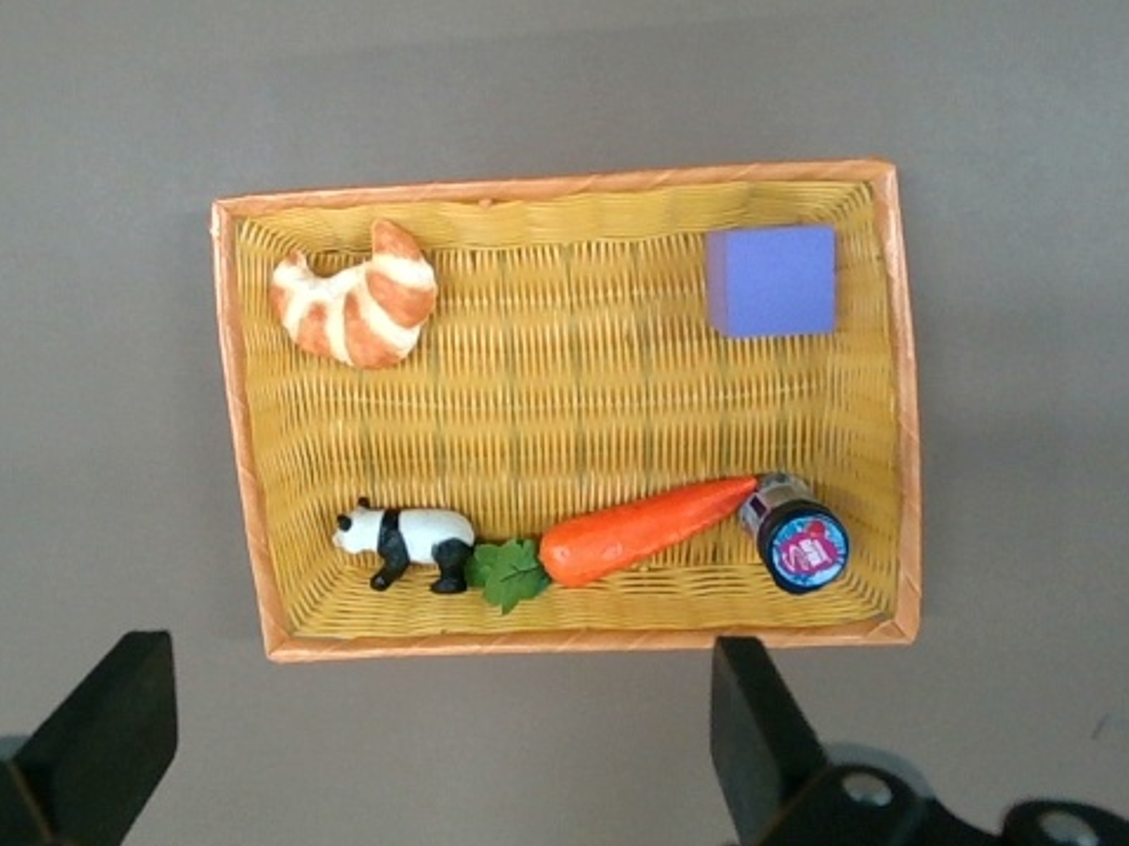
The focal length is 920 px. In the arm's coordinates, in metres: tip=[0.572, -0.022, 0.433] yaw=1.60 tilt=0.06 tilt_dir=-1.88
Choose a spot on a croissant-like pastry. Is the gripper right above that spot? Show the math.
Croissant-like pastry: at (359, 316)
Spot straight below the gripper: (525, 396)
Offset right in the image ≈ -0.096 m
Offset up in the image ≈ 0.055 m
Image right, in the arm's axes = (cos(yaw), sin(yaw)) = (cos(1.60), sin(1.60)) = (-0.029, 1.000)
Image up, in the arm's axes = (-sin(yaw), cos(yaw)) = (-1.000, -0.029)
Move = offset right · image right + offset up · image up = -0.096 · (-0.029, 1.000) + 0.055 · (-1.000, -0.029) = (-0.052, -0.098) m
Goal = tip + move = (0.572, -0.022) + (-0.052, -0.098) = (0.520, -0.120) m
Length of the move = √((-0.052)² + (-0.098)²) = 0.111 m
Lined up (within 0.02 m)? 0.111 ≥ 0.02, so no
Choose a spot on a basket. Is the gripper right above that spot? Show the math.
Basket: at (569, 387)
Spot straight below the gripper: (525, 396)
Offset right in the image ≈ 0.028 m
Offset up in the image ≈ 0.005 m
Image right, in the arm's axes = (cos(yaw), sin(yaw)) = (cos(1.60), sin(1.60)) = (-0.029, 1.000)
Image up, in the arm's axes = (-sin(yaw), cos(yaw)) = (-1.000, -0.029)
Move = offset right · image right + offset up · image up = 0.028 · (-0.029, 1.000) + 0.005 · (-1.000, -0.029) = (-0.006, 0.028) m
Goal = tip + move = (0.572, -0.022) + (-0.006, 0.028) = (0.566, 0.006) m
Length of the move = √((-0.006)² + 0.028²) = 0.029 m
Lined up (within 0.02 m)? 0.029 ≥ 0.02, so no
